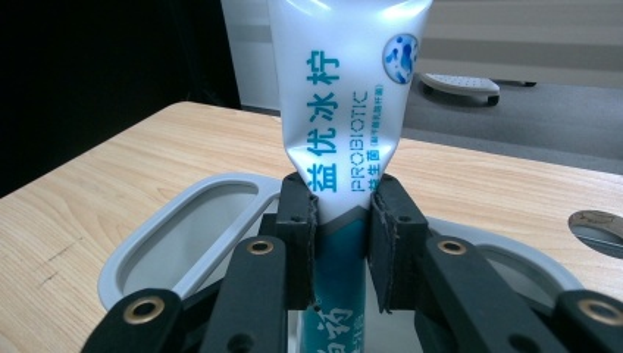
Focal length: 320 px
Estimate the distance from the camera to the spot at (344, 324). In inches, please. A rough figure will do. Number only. 4
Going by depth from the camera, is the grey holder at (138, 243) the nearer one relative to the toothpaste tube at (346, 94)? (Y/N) N
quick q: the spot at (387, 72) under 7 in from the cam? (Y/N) Y
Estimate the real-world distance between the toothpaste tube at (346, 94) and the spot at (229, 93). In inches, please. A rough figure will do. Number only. 59
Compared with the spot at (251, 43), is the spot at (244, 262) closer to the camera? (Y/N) Y
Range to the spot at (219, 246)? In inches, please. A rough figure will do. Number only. 5
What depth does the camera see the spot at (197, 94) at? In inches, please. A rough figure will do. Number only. 55
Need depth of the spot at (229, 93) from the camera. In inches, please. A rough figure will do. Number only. 58
